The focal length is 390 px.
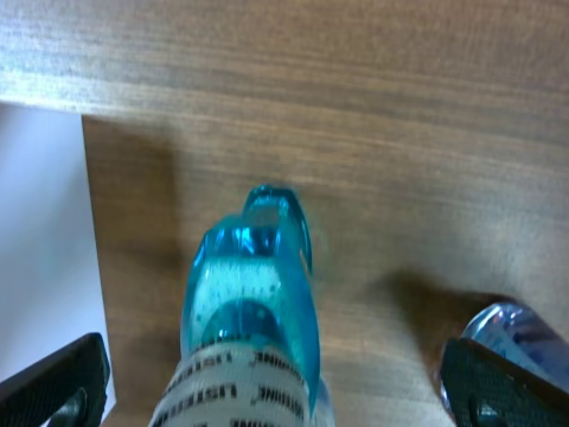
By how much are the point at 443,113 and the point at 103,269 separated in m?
0.223

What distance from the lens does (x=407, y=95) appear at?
215mm

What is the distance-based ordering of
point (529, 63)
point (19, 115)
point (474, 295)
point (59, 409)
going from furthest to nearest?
1. point (474, 295)
2. point (529, 63)
3. point (19, 115)
4. point (59, 409)

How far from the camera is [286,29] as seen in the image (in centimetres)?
21.1

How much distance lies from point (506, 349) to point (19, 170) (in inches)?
9.87

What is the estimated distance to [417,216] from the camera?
22.7 cm

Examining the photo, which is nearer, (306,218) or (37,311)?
(37,311)

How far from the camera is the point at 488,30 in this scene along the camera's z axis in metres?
0.208

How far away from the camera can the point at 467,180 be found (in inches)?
8.76

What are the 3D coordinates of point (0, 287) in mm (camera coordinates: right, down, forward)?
(-117, 31, 157)

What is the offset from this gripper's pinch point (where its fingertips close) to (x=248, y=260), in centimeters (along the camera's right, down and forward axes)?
(-0.9, -2.3, 0.4)

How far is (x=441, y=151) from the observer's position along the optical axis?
22.0 centimetres

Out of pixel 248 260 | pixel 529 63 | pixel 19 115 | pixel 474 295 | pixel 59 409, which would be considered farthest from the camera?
pixel 474 295

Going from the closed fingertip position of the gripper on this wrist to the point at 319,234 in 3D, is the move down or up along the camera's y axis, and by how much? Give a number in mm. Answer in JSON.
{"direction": "up", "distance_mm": 22}

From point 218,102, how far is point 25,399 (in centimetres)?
18.2

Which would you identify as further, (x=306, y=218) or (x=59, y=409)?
(x=306, y=218)

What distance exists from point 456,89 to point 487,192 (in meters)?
0.062

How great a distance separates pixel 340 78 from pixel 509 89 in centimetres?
9.4

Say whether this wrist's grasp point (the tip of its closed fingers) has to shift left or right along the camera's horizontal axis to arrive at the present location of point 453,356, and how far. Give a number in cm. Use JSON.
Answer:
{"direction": "right", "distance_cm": 4.0}

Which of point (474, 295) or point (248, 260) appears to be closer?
point (248, 260)

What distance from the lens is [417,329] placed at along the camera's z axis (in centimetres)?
23.9

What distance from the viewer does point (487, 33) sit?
209 millimetres

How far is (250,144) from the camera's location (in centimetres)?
22.3

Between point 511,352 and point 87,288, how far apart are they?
23.6cm

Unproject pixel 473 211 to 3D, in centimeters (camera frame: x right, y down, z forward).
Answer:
(11.1, -0.1, 22.5)

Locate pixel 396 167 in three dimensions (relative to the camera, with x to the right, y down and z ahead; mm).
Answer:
(65, -26, 222)

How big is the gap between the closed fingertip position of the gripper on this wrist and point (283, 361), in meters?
0.010
